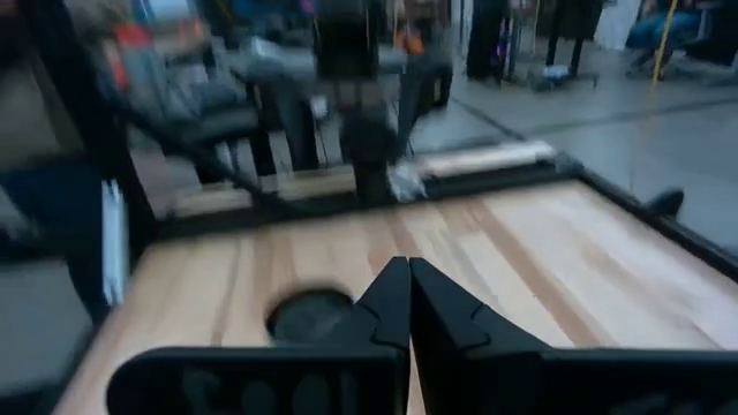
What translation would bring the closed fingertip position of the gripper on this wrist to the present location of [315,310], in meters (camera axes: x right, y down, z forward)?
(-0.077, 0.098, 0.318)

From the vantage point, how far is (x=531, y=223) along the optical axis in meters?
0.567

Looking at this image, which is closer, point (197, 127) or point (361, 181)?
point (361, 181)

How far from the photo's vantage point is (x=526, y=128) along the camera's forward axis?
3271mm

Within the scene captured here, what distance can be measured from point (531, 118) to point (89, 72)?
143.21 inches

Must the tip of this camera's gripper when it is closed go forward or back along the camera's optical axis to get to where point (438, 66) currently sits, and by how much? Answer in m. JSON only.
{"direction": "forward", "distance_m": 0.205}

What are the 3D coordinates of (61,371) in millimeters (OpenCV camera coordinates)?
(-322, 168, 383)

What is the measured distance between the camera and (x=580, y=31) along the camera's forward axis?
3.951 meters

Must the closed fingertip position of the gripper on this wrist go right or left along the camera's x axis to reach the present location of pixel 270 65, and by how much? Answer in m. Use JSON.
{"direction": "left", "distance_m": 0.099}

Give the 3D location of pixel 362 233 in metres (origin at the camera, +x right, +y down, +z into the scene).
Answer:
(-0.017, 0.037, 0.570)

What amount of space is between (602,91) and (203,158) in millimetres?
4685

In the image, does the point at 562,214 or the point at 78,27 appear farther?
the point at 562,214

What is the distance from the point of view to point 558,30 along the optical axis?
13.384 ft

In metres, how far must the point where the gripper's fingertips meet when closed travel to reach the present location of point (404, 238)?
0.448

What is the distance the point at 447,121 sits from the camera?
3.546m

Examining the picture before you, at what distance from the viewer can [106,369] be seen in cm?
38.0

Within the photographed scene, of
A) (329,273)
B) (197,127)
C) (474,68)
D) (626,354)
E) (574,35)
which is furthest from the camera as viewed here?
(474,68)

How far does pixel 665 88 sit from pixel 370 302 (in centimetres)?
531.7

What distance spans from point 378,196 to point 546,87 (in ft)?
14.510

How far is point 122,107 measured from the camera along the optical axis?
474mm

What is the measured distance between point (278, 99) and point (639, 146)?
10.652 ft

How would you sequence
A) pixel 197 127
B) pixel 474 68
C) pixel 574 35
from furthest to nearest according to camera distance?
pixel 474 68 → pixel 574 35 → pixel 197 127

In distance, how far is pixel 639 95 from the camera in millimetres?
3931

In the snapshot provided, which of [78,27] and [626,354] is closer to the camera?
[626,354]

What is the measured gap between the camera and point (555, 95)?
13.454 feet

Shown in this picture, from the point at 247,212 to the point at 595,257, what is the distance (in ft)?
1.698

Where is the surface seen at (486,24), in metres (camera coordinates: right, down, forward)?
(1.337, -2.191, 4.429)
